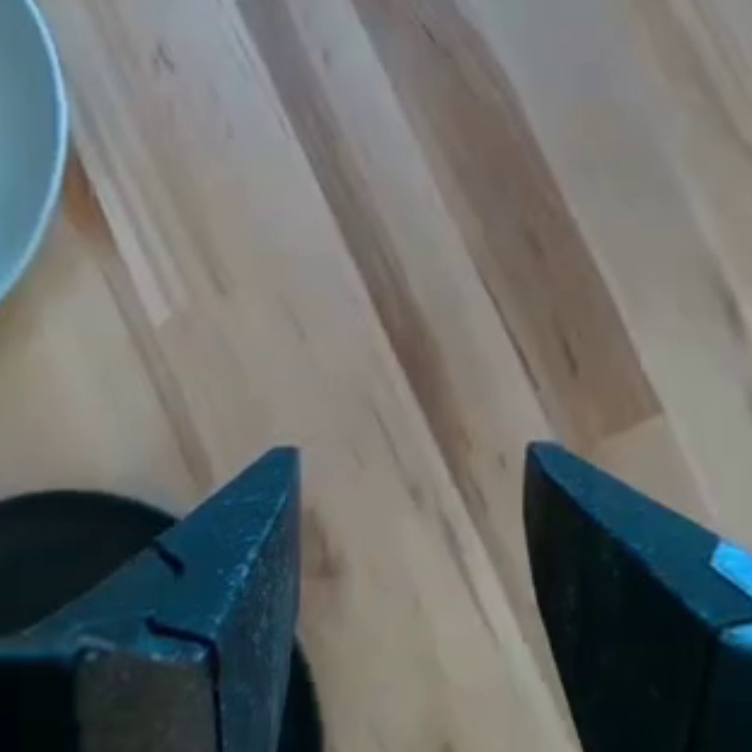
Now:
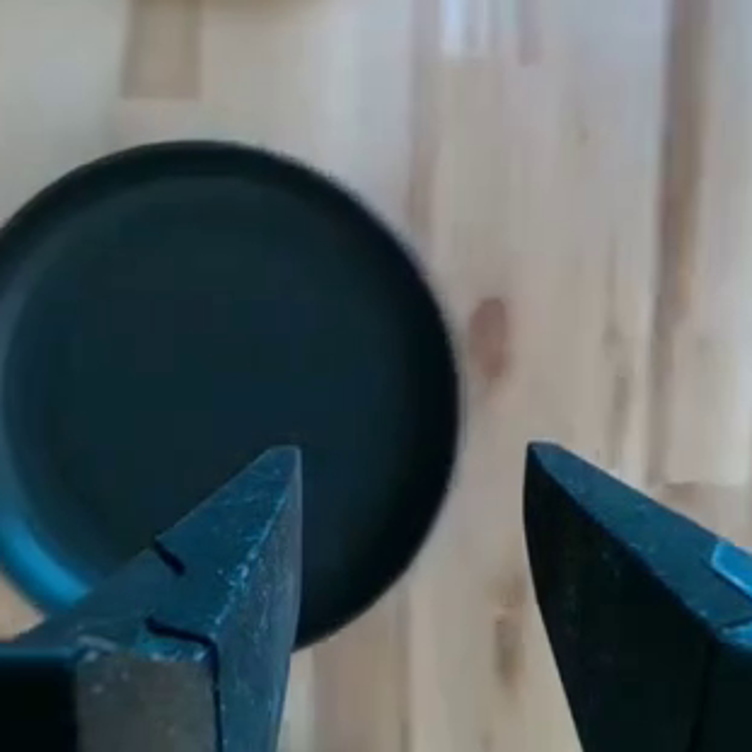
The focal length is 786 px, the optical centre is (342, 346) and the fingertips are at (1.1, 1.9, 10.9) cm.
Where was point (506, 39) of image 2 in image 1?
[199, 283]
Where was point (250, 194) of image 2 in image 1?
[57, 530]
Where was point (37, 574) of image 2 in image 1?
out of view
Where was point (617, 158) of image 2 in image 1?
[342, 336]
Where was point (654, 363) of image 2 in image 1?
[464, 496]
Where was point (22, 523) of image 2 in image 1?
out of view
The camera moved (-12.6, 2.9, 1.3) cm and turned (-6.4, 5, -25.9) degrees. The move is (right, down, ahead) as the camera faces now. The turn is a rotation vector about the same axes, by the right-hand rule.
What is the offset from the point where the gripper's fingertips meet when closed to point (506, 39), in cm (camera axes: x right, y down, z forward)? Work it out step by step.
Match in image 1: (199, 283)
Lens distortion: small
With the camera's turn undone = (199, 283) rotated by (6.4, -5, 25.9) degrees = (189, 120)
Disparity in x = 189 - 506 = -317 px
Pixels from centre = 189 - 342 = -153 px
Depth = (focal length * move right - pixels from centre * move ahead) / disparity = (786 * (-12.6) - (-153) * 1.3) / (-317) = (-9903.6 - (-198.9)) / (-317) = -9704.7 / (-317) = 30.6 cm
Right of the camera = (x - centre x) * depth / focal length = (506 - 342) * 30.6 / 786 = 6.4 cm
Down from the camera = (y - centre y) * depth / focal length = (39 - 346) * 30.6 / 786 = -12.0 cm
From the fingertips = (right, down, depth) - fingertips = (6.4, -12.0, 30.6) - (1.1, 1.9, 10.9) = (5.3, -13.9, 19.7) cm
Would the fingertips close on that exact spot? no
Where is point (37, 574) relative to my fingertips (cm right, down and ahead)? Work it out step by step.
Match in image 1: out of view, so can't triangulate
Depth by eye ≈ 29.5 cm
Right of the camera = (x - centre x) * depth / focal length = (37 - 342) * 29.5 / 786 = -11.4 cm
Down from the camera = (y - centre y) * depth / focal length = (574 - 346) * 29.5 / 786 = 8.6 cm
From the fingertips = (right, down, depth) - fingertips = (-11.4, 8.6, 29.5) - (1.1, 1.9, 10.9) = (-12.5, 6.7, 18.6) cm
Would the fingertips close on that exact spot? no
